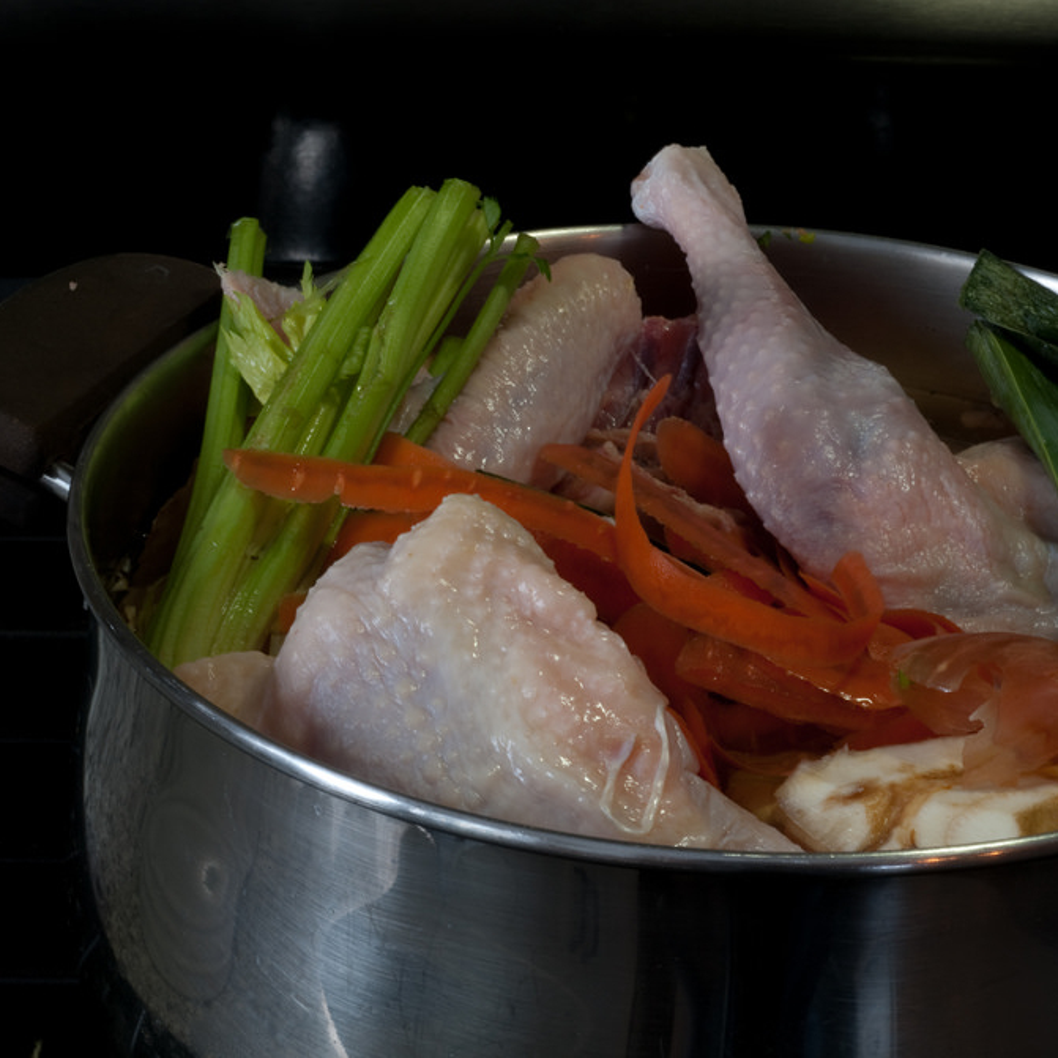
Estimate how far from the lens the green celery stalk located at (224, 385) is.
53.0 centimeters
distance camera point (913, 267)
60.7 centimeters
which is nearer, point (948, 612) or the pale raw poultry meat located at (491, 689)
the pale raw poultry meat located at (491, 689)
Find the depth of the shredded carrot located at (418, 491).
47.9 centimeters
